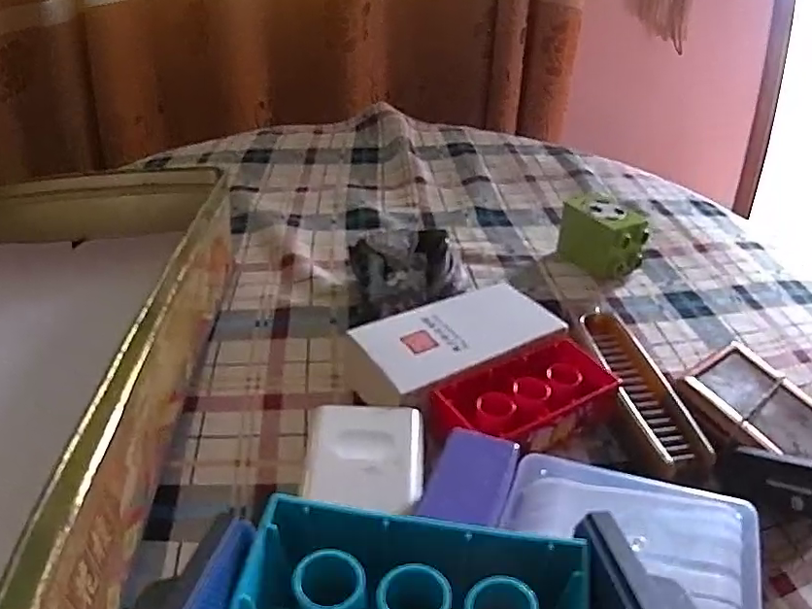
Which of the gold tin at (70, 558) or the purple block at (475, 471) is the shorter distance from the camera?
gold tin

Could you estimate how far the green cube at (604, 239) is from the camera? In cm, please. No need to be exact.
30

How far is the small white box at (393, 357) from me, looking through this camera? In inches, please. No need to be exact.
8

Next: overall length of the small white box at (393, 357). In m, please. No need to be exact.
0.08

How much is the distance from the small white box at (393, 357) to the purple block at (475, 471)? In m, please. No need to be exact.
0.07

